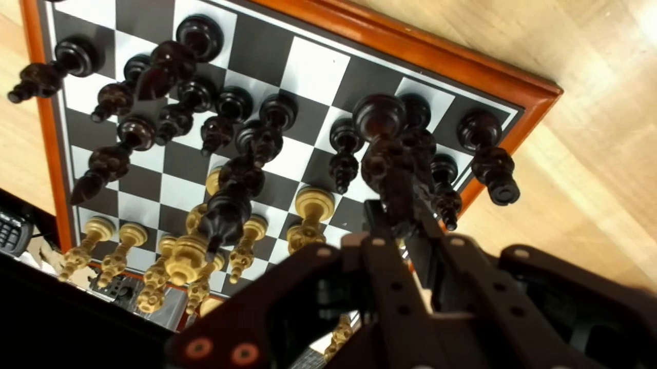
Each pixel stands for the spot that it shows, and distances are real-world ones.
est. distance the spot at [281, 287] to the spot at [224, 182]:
16.2 cm
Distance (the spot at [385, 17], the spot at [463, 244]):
17.9 cm
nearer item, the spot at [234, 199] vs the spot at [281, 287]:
the spot at [281, 287]
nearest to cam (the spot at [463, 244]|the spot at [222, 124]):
the spot at [463, 244]
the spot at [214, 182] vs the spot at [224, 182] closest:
the spot at [224, 182]
